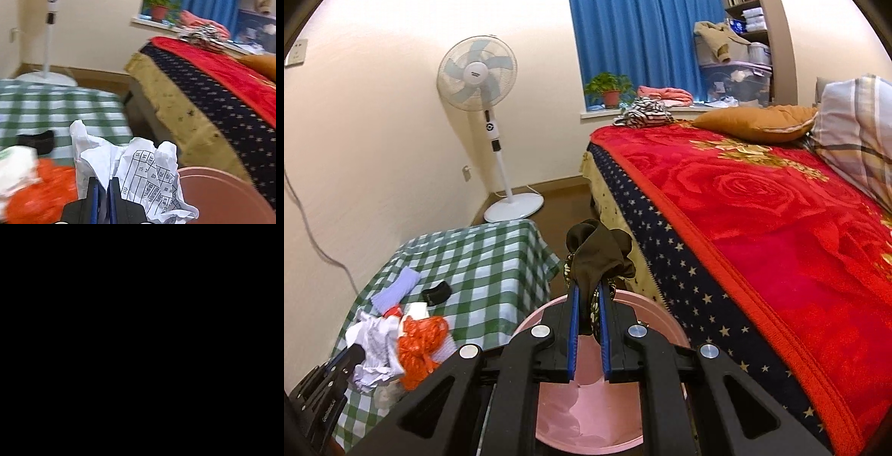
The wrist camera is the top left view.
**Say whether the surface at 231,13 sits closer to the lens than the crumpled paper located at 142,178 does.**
No.

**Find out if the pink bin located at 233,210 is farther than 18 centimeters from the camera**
Yes.

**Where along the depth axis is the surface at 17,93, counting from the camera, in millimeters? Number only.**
485

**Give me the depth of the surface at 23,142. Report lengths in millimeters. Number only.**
317

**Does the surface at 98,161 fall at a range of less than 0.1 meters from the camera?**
No.

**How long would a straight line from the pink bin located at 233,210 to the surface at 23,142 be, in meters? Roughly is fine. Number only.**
0.41

